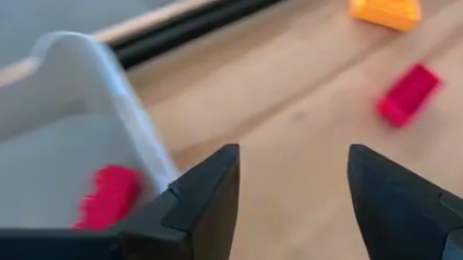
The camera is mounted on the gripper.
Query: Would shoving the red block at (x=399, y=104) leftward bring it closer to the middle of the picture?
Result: yes
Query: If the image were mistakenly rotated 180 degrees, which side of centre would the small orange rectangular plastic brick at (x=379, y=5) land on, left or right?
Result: left
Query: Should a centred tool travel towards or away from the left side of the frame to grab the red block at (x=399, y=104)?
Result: away from
